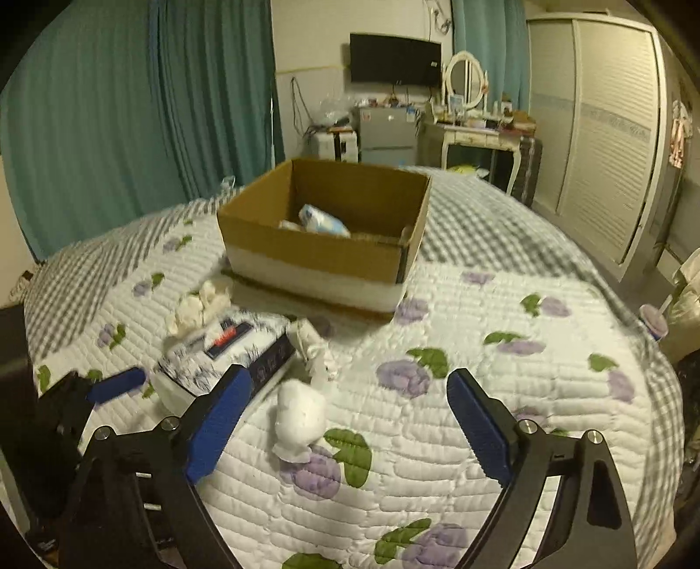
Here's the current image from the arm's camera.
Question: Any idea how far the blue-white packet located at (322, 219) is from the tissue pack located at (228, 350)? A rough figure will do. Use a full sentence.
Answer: Taking depth into account, the blue-white packet located at (322, 219) and the tissue pack located at (228, 350) are 205 mm apart.

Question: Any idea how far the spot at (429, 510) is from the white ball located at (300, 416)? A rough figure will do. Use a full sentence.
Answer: Taking depth into account, the spot at (429, 510) and the white ball located at (300, 416) are 114 mm apart.

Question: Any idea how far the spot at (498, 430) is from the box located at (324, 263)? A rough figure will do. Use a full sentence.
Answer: Taking depth into account, the spot at (498, 430) and the box located at (324, 263) are 218 mm apart.

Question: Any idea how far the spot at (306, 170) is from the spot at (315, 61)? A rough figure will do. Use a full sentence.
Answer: Taking depth into account, the spot at (306, 170) and the spot at (315, 61) are 1843 mm apart.

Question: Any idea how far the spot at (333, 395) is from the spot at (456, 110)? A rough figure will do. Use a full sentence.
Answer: Taking depth into account, the spot at (333, 395) and the spot at (456, 110) are 2263 mm apart.

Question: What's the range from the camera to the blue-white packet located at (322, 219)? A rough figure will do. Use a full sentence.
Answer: From the viewpoint of this photo, the blue-white packet located at (322, 219) is 329 mm away.

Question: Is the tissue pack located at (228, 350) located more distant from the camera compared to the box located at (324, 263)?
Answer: no

